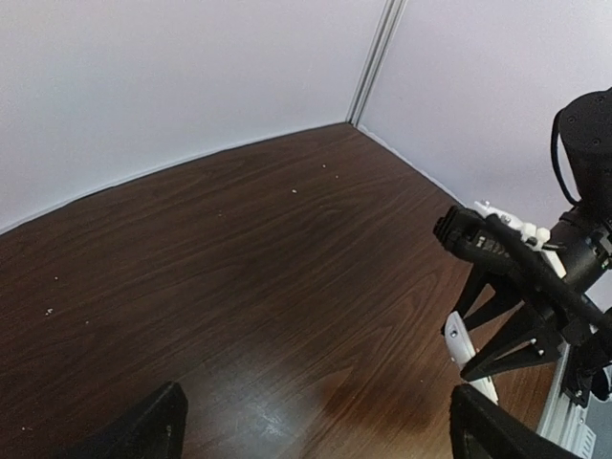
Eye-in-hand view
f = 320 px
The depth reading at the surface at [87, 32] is 291 mm.
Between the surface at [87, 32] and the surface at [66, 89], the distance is 84 mm.
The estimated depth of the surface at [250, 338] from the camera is 343 mm.
